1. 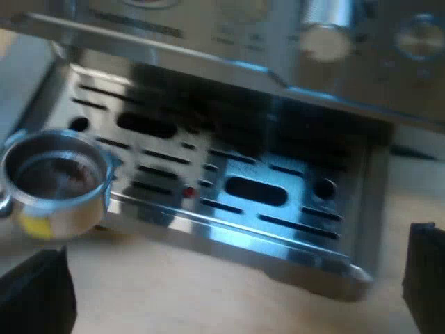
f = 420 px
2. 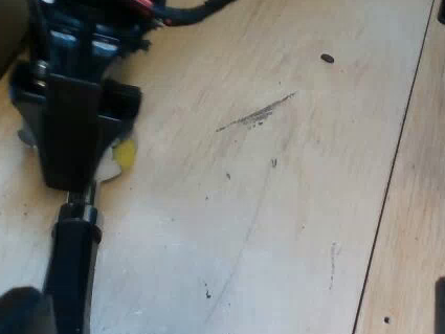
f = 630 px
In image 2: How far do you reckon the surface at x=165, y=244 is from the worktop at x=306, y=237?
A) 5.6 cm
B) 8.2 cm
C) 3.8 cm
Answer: B) 8.2 cm
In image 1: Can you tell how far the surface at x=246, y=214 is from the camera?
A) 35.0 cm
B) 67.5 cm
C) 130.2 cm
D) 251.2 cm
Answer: A) 35.0 cm
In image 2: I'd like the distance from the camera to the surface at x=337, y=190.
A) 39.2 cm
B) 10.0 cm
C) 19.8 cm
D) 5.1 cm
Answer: A) 39.2 cm
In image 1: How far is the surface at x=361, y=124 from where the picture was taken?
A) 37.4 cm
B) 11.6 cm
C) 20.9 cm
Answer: A) 37.4 cm
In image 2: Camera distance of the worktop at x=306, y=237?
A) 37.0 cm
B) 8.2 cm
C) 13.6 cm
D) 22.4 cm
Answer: A) 37.0 cm
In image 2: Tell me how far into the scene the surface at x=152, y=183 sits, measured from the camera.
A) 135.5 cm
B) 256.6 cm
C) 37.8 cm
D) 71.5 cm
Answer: C) 37.8 cm
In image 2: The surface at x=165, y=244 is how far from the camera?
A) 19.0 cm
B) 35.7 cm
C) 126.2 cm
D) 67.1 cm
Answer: B) 35.7 cm
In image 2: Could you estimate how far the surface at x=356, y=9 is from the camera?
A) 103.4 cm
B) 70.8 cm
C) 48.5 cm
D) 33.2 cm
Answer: C) 48.5 cm
